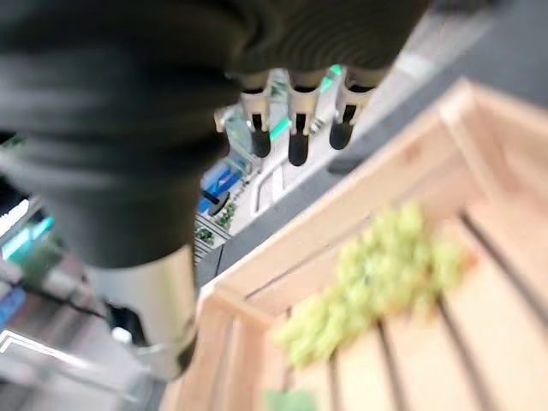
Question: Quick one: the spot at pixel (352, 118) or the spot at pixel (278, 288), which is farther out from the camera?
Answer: the spot at pixel (278, 288)

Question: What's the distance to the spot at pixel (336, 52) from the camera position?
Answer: 7.1 centimeters

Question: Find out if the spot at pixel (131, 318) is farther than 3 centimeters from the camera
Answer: yes

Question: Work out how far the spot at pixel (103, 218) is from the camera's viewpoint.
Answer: 5.5 centimeters

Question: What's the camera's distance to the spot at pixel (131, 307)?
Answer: 7.0 centimeters

